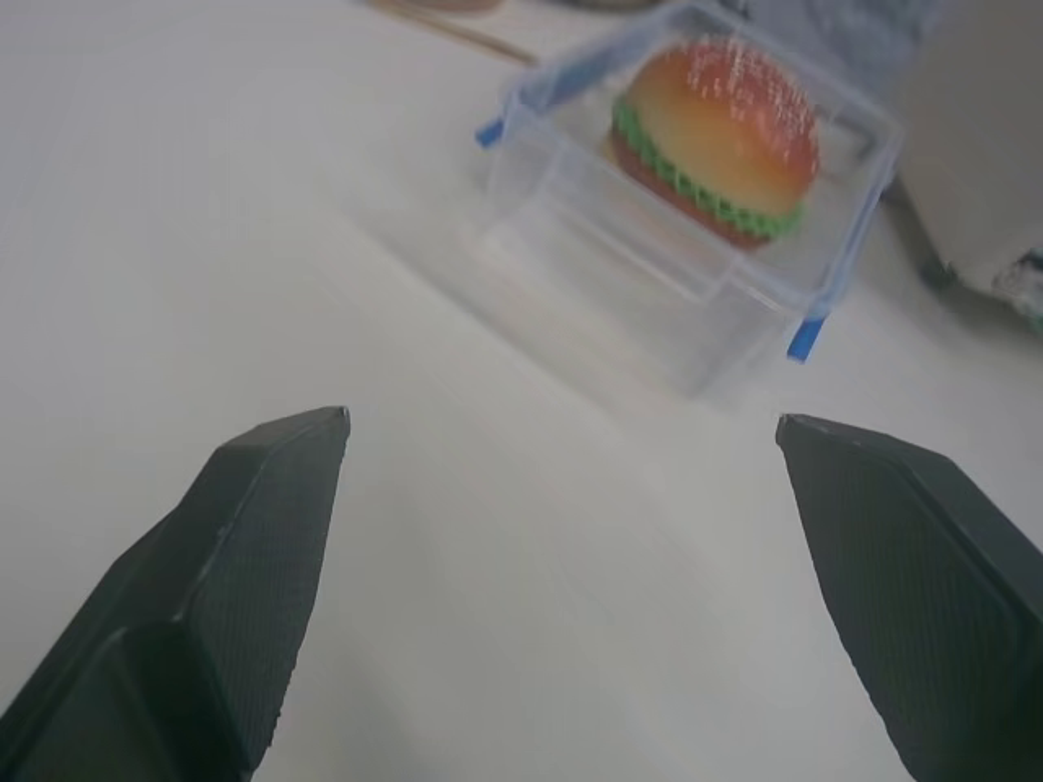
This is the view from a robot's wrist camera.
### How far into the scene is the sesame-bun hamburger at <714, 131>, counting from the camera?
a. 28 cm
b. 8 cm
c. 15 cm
a

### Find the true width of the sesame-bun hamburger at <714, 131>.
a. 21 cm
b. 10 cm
b

